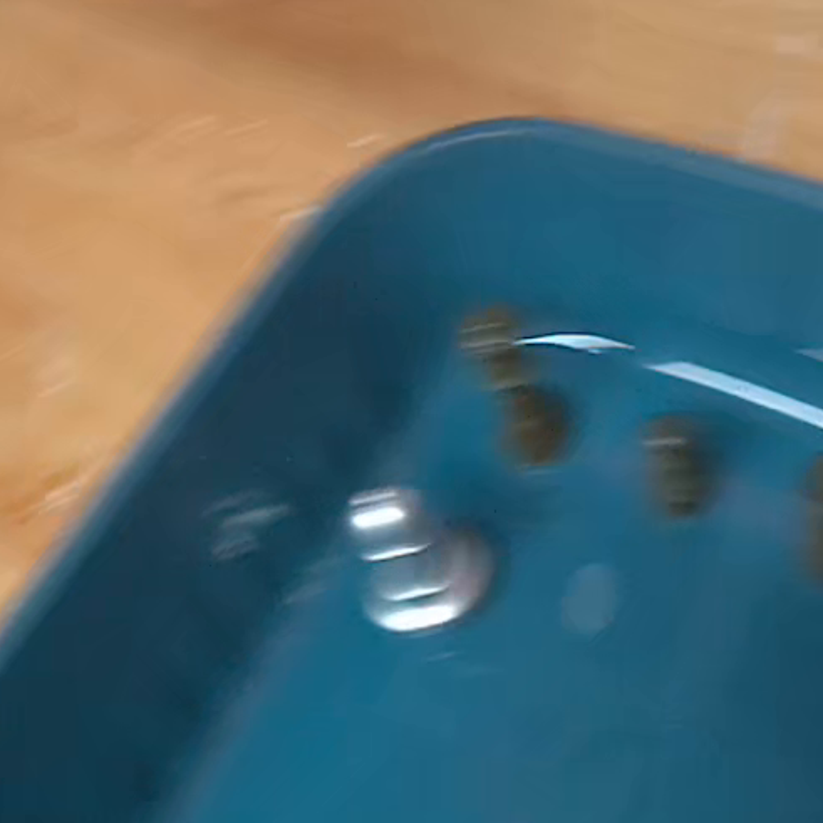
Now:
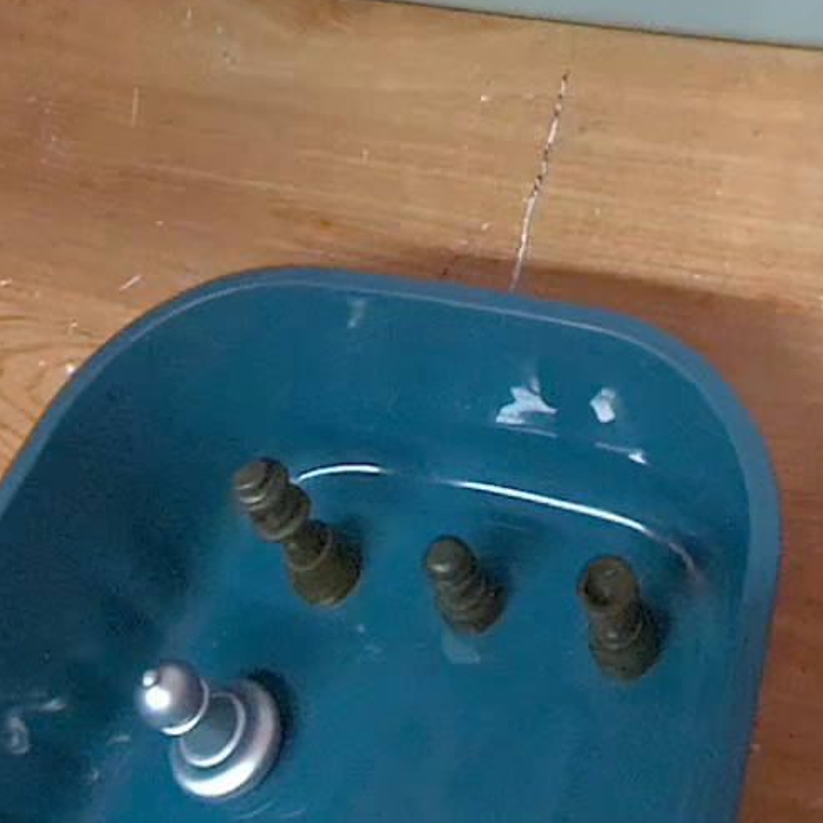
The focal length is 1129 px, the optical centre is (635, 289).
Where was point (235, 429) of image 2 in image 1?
[461, 284]
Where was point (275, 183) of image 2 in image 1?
[512, 63]
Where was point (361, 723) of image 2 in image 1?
[565, 585]
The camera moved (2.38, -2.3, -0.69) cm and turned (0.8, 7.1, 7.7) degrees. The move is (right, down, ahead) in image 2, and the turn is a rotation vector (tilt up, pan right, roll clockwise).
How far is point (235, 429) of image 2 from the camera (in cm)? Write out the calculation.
Match in image 1: (461, 284)
Lens distortion: small, but non-square pixels can throw off triangulation
Estimated depth ≈ 28.6 cm
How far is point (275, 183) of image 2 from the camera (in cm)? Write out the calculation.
Match in image 1: (512, 63)
Lens distortion: small, but non-square pixels can throw off triangulation
Estimated depth ≈ 37.9 cm
